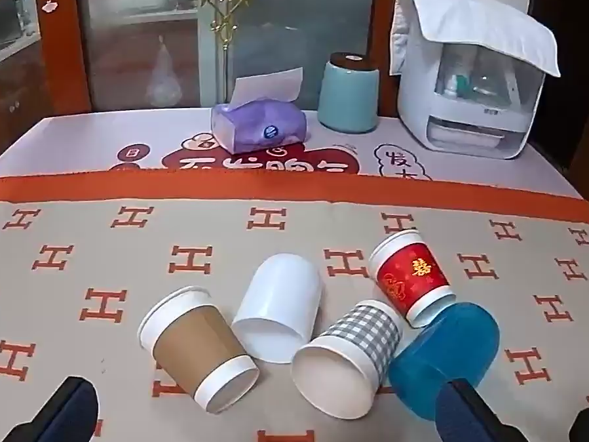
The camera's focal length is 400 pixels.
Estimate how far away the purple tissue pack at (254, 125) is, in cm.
65.4
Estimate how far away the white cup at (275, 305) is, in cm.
33.5
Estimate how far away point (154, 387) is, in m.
0.33
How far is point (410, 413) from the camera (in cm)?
31.1
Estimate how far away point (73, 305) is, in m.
0.39
